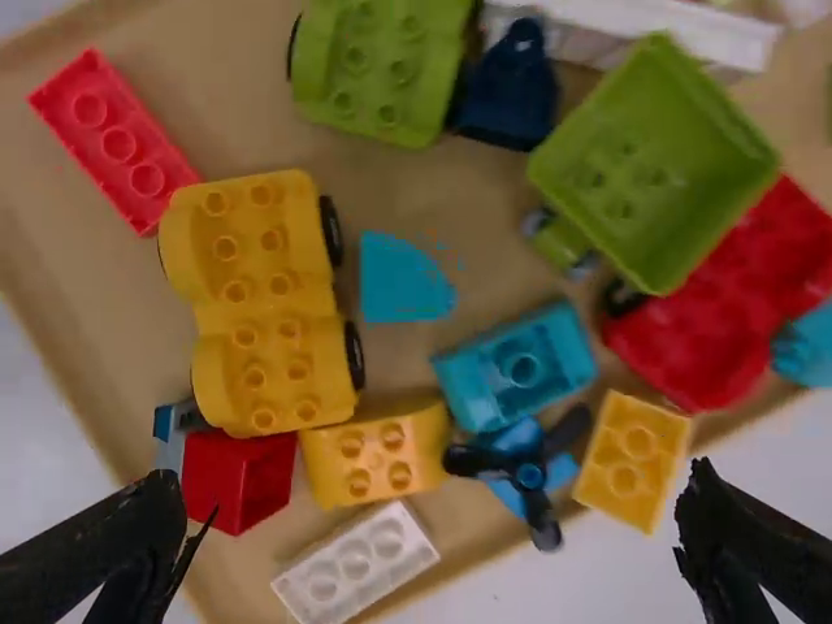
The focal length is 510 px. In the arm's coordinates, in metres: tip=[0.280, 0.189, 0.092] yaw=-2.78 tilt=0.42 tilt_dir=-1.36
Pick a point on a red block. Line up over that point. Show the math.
Red block: at (115, 142)
Where the gripper would land: (409, 386)
Gap right in the image ~ -0.114 m
Gap up in the image ~ 0.099 m
Image right, in the arm's axes = (cos(yaw), sin(yaw)) = (cos(-2.78), sin(-2.78)) = (-0.935, -0.354)
Image up, in the arm's axes = (-sin(yaw), cos(yaw)) = (0.354, -0.935)
Move = gap right * image right + gap up * image up = -0.114 * (-0.935, -0.354) + 0.099 * (0.354, -0.935) = (0.142, -0.052) m
Target = tip + move = (0.280, 0.189) + (0.142, -0.052) = (0.422, 0.137) m
Length of the move = sqrt(0.142**2 + (-0.052)**2) = 0.151 m
Lined up before the move (within 0.02 m)? 0.151 >= 0.02, so no
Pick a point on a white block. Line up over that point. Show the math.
White block: at (358, 566)
Where the gripper would land: (409, 386)
Gap right in the image ~ -0.023 m
Gap up in the image ~ -0.076 m
Image right, in the arm's axes = (cos(yaw), sin(yaw)) = (cos(-2.78), sin(-2.78)) = (-0.935, -0.354)
Image up, in the arm's axes = (-sin(yaw), cos(yaw)) = (0.354, -0.935)
Move = gap right * image right + gap up * image up = -0.023 * (-0.935, -0.354) + (-0.076) * (0.354, -0.935) = (-0.005, 0.079) m
Target = tip + move = (0.280, 0.189) + (-0.005, 0.079) = (0.275, 0.268) m
Length of the move = sqrt((-0.005)**2 + 0.079**2) = 0.079 m
Lined up before the move (within 0.02 m)? 0.079 >= 0.02, so no
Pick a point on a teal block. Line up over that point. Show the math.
Teal block: at (516, 368)
Where the gripper would land: (409, 386)
Gap right in the image ~ 0.041 m
Gap up in the image ~ 0.009 m
Image right, in the arm's axes = (cos(yaw), sin(yaw)) = (cos(-2.78), sin(-2.78)) = (-0.935, -0.354)
Image up, in the arm's axes = (-sin(yaw), cos(yaw)) = (0.354, -0.935)
Move = gap right * image right + gap up * image up = 0.041 * (-0.935, -0.354) + 0.009 * (0.354, -0.935) = (-0.035, -0.023) m
Target = tip + move = (0.280, 0.189) + (-0.035, -0.023) = (0.245, 0.166) m
Length of the move = sqrt((-0.035)**2 + (-0.023)**2) = 0.042 m
Lined up before the move (within 0.02 m)? 0.042 >= 0.02, so no
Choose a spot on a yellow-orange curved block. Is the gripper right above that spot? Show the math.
Yellow-orange curved block: at (376, 455)
Where the gripper would land: (409, 386)
Gap right in the image ~ -0.015 m
Gap up in the image ~ -0.024 m
Image right, in the arm's axes = (cos(yaw), sin(yaw)) = (cos(-2.78), sin(-2.78)) = (-0.935, -0.354)
Image up, in the arm's axes = (-sin(yaw), cos(yaw)) = (0.354, -0.935)
Move = gap right * image right + gap up * image up = -0.015 * (-0.935, -0.354) + (-0.024) * (0.354, -0.935) = (0.006, 0.028) m
Target = tip + move = (0.280, 0.189) + (0.006, 0.028) = (0.286, 0.217) m
Length of the move = sqrt(0.006**2 + 0.028**2) = 0.029 m
Lined up (within 0.02 m)? 0.029 >= 0.02, so no
